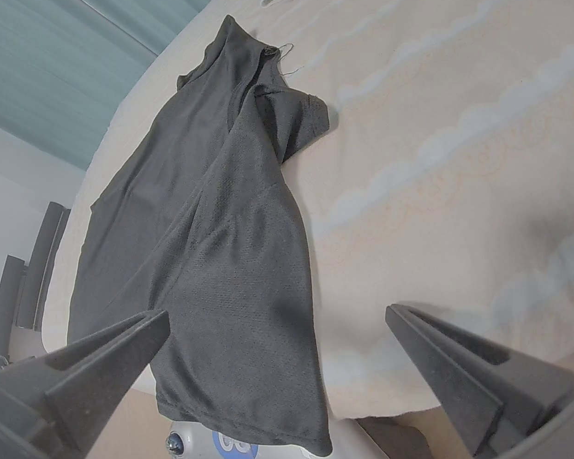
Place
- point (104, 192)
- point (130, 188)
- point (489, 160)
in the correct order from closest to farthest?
point (489, 160) → point (130, 188) → point (104, 192)

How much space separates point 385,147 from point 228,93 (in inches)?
7.72

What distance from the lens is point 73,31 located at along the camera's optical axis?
878mm

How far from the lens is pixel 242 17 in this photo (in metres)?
0.36

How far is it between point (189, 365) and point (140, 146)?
15.32 inches

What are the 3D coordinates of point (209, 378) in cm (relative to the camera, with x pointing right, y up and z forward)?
(-5.1, -10.3, 14.8)

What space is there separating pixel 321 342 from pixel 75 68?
2.23m

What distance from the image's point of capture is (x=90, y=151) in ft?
6.09

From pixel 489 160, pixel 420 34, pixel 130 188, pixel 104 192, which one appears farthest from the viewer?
pixel 104 192

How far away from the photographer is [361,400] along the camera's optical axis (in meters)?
0.10

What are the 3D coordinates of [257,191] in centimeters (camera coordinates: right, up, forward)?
(-2.0, 2.6, 16.2)

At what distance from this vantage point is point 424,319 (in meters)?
0.08

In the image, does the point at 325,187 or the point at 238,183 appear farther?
the point at 238,183

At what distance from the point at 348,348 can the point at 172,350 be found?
14.4 centimetres

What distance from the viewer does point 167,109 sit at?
0.34m

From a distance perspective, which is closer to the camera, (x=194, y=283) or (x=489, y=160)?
(x=489, y=160)

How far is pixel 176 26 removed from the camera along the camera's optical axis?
1104 mm

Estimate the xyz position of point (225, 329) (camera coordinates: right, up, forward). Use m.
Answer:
(-0.039, -0.066, 0.151)

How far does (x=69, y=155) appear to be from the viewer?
5.935 ft

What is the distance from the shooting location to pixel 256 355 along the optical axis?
0.440ft

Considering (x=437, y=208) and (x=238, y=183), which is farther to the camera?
(x=238, y=183)

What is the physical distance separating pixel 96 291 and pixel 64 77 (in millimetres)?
2039

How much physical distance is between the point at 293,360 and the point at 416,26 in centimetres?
23.9
